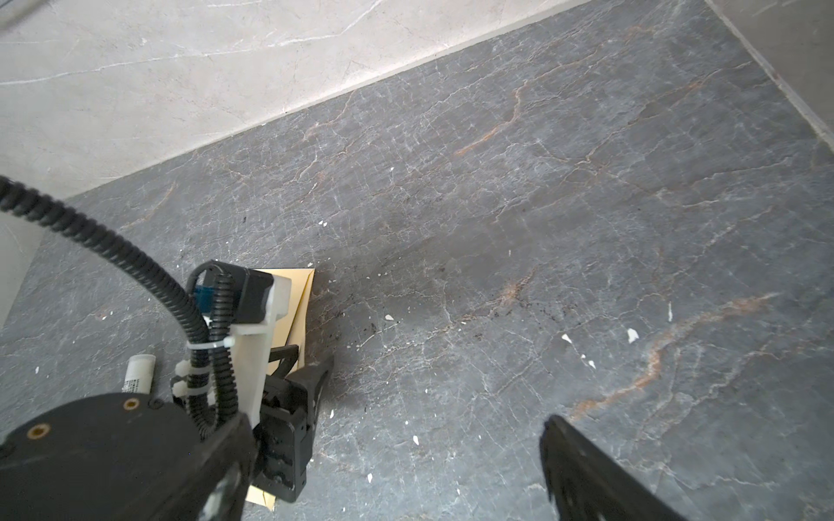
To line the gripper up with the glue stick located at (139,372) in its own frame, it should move 0.308 meters left and 0.182 meters down.
